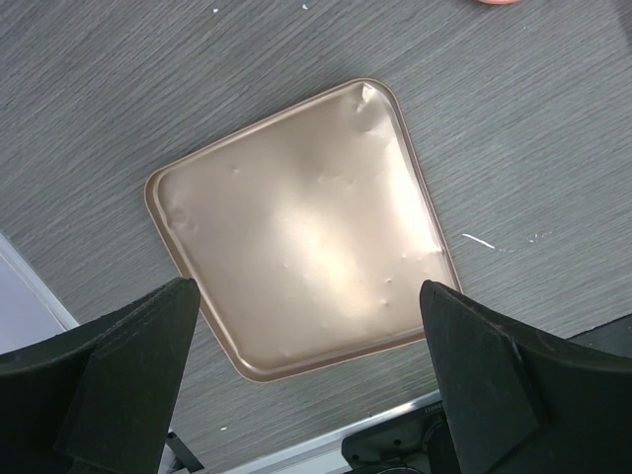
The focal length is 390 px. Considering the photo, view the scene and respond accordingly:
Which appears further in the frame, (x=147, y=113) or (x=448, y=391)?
(x=147, y=113)

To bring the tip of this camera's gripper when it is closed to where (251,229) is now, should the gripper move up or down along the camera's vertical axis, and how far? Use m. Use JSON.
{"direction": "up", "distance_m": 0.025}

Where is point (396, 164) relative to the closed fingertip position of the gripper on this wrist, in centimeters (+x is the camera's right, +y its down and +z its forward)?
(5.6, -6.7, 10.5)

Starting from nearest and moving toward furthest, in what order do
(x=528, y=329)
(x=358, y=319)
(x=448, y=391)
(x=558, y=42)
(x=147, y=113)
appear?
(x=528, y=329), (x=448, y=391), (x=558, y=42), (x=147, y=113), (x=358, y=319)

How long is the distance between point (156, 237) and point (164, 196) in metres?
0.035

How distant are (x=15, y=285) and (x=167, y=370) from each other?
0.296m

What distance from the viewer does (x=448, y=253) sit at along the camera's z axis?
27.1 centimetres

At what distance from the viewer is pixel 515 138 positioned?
0.241 metres

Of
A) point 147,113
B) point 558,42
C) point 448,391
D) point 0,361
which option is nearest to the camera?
point 0,361

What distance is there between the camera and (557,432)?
6.7cm

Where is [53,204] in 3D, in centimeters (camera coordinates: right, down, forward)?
(-20.3, -2.6, 29.6)

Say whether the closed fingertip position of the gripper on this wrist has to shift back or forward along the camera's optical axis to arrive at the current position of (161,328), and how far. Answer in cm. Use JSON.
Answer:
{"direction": "back", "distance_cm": 3.6}

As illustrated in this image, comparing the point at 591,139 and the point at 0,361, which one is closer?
the point at 0,361

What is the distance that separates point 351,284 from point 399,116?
0.122 meters

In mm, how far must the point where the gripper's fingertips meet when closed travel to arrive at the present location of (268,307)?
160

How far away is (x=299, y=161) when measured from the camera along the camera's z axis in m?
0.261

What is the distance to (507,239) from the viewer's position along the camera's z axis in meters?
0.263

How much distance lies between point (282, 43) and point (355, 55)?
4.5cm

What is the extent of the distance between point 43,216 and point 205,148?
0.150 m

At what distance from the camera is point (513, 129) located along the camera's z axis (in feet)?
0.785

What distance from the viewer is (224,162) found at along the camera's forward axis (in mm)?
267

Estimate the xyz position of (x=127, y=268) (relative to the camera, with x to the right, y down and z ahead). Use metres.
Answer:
(-0.150, 0.023, 0.306)

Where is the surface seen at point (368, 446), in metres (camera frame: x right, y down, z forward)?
(0.045, 0.180, 0.333)

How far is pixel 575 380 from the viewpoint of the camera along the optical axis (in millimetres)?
62

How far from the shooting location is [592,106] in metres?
0.230

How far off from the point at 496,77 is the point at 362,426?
0.286m

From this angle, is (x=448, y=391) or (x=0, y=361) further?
(x=448, y=391)
